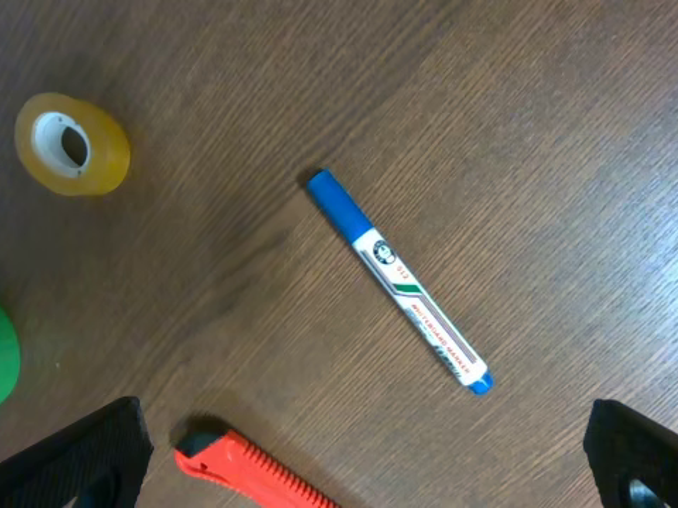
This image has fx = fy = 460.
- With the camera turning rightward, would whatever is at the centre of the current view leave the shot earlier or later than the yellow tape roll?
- later
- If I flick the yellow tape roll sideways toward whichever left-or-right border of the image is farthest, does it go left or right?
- right
